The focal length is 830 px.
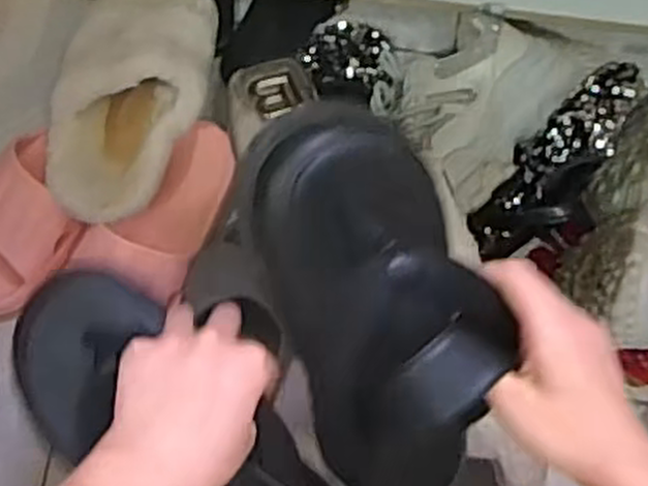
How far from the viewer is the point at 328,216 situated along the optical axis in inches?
16.62

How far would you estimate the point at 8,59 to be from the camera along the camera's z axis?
815 millimetres

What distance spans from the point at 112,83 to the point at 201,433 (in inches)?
15.59

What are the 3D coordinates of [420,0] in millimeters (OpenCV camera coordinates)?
(95, -243, 841)

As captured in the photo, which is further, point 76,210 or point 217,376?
point 76,210

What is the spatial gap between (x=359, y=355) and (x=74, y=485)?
155 millimetres

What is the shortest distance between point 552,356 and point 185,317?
7.55 inches

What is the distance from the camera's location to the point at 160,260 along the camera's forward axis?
2.257ft

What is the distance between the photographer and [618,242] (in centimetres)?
63.8

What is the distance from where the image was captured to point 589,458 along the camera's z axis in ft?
1.381

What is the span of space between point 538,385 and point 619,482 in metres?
0.058

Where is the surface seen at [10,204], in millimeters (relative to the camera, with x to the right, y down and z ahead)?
(-278, -34, 712)

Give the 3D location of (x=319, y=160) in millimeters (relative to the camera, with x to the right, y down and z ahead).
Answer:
(-2, -41, 419)

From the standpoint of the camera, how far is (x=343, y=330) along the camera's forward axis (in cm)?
43.2

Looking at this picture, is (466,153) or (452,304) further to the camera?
(466,153)

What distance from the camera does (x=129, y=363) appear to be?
40.5cm

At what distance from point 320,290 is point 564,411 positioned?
0.135m

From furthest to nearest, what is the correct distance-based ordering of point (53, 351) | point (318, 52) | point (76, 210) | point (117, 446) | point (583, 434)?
point (318, 52) > point (76, 210) > point (53, 351) > point (583, 434) > point (117, 446)

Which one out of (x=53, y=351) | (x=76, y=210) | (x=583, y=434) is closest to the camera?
(x=583, y=434)

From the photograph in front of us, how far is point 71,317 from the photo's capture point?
0.508 meters

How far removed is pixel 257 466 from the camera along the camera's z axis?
49.1 cm

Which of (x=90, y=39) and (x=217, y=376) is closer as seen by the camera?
(x=217, y=376)

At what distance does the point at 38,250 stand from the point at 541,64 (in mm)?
468
